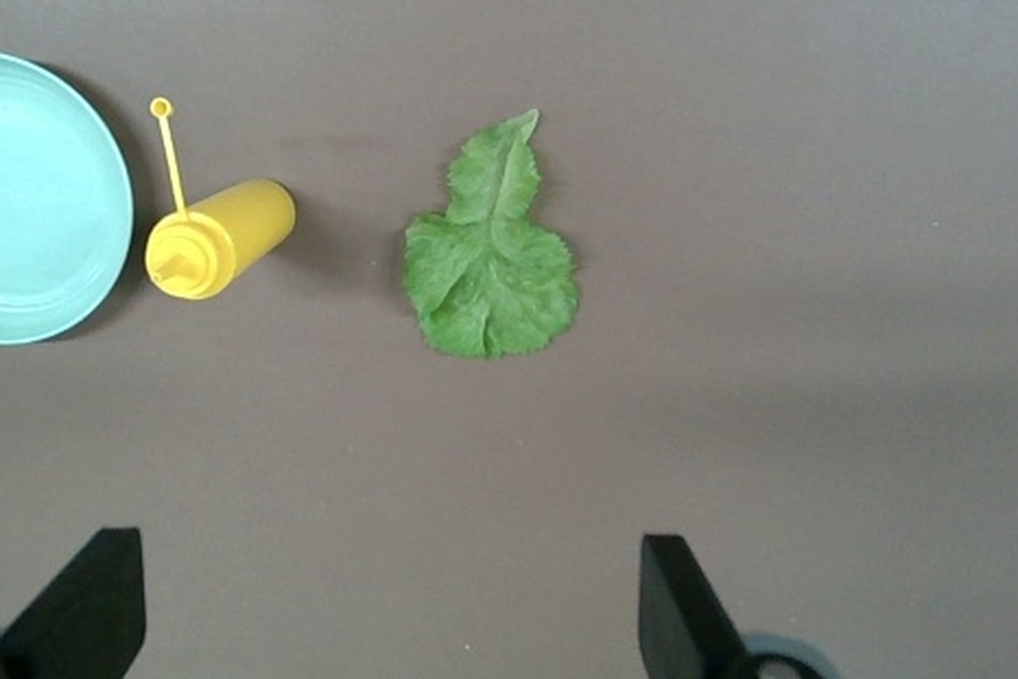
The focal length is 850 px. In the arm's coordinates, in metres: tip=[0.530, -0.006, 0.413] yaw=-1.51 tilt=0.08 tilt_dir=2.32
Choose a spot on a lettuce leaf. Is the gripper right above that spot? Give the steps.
Lettuce leaf: pixel (492, 254)
Spot straight below the gripper: (471, 234)
Error right in the picture ~ 0.014 m
Error up in the picture ~ -0.013 m
Picture right, in the arm's axes = (cos(yaw), sin(yaw)) = (cos(-1.51), sin(-1.51)) = (0.061, -0.998)
Picture up, in the arm's axes = (-sin(yaw), cos(yaw)) = (0.998, 0.061)
Move = error right * picture right + error up * picture up = 0.014 * (0.061, -0.998) + (-0.013) * (0.998, 0.061) = (-0.012, -0.015) m
New position = tip + move = (0.530, -0.006) + (-0.012, -0.015) = (0.518, -0.021) m
Length of the move = sqrt((-0.012)**2 + (-0.015)**2) = 0.019 m
Lined up (within 0.02 m)? 0.019 < 0.02, so yes
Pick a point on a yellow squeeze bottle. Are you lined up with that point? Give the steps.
Yellow squeeze bottle: pixel (223, 239)
Spot straight below the gripper: (471, 234)
Error right in the picture ~ -0.124 m
Error up in the picture ~ 0.019 m
Picture right, in the arm's axes = (cos(yaw), sin(yaw)) = (cos(-1.51), sin(-1.51)) = (0.061, -0.998)
Picture up, in the arm's axes = (-sin(yaw), cos(yaw)) = (0.998, 0.061)
Move = error right * picture right + error up * picture up = -0.124 * (0.061, -0.998) + 0.019 * (0.998, 0.061) = (0.011, 0.125) m
New position = tip + move = (0.530, -0.006) + (0.011, 0.125) = (0.541, 0.119) m
Length of the move = sqrt(0.011**2 + 0.125**2) = 0.125 m
Lined up (within 0.02 m)? 0.125 >= 0.02, so no
